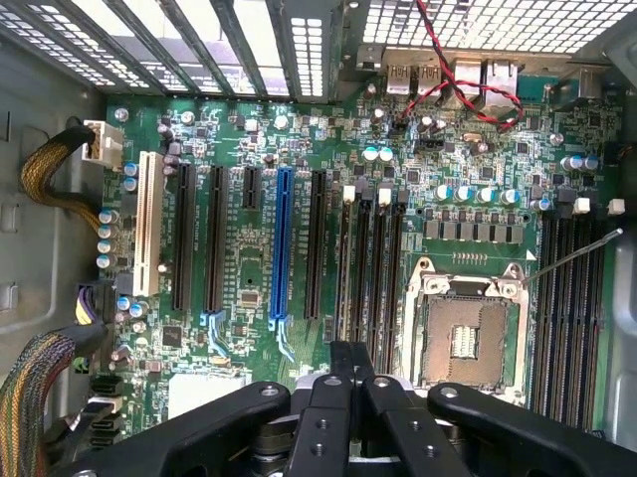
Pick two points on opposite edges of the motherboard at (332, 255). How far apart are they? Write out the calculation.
Actual size ≈ 31.0 cm
Edges: (97, 259), (602, 252)
Size in the image = √((602 − 97)² + (259 − 252)²) = 505 px
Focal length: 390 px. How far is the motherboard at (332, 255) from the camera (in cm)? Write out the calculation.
Distance from the camera = focal length × actual size / size in the image = 390 × 31.0 / 505 = 23.9 cm
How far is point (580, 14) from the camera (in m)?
0.169
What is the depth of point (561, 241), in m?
0.239
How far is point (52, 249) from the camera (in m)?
0.215
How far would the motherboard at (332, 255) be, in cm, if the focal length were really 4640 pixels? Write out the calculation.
Distance from the camera = focal length × actual size / size in the image = 4640 × 31.0 / 505 = 284.8 cm
